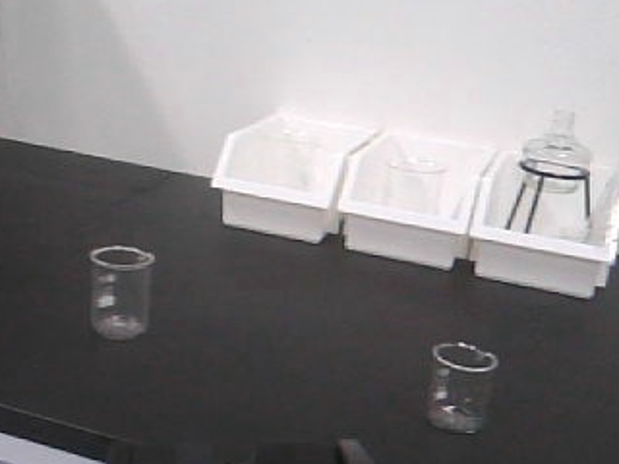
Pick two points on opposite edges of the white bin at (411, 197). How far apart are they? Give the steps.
Actual span ≈ 15.2 cm
Edge pixels: (344, 183), (473, 210)
Span in pixels = sqrt((473 - 344)^2 + (210 - 183)^2) = 132 px
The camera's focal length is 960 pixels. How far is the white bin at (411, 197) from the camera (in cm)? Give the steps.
Depth = focal length * actual span / span in pixels = 960 * 15.2 / 132 = 110.5 cm
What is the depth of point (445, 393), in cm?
75.6
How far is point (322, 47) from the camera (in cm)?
131.5
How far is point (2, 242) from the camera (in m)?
1.078
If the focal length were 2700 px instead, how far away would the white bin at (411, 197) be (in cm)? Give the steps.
Depth = focal length * actual span / span in pixels = 2700 * 15.2 / 132 = 310.9 cm
